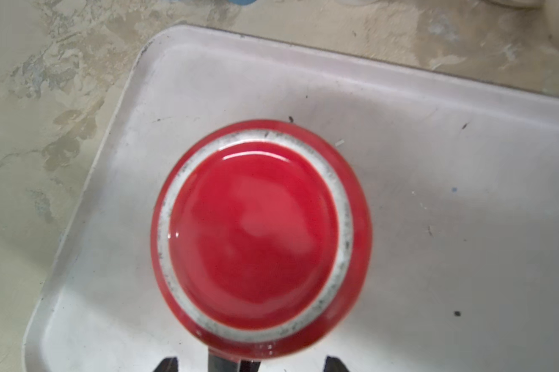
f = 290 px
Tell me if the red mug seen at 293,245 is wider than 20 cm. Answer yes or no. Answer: No
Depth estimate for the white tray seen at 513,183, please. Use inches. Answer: 6.1 in
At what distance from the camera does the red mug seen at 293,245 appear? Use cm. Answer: 11.0 cm
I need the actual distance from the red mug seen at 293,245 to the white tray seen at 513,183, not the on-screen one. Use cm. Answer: 13.8 cm
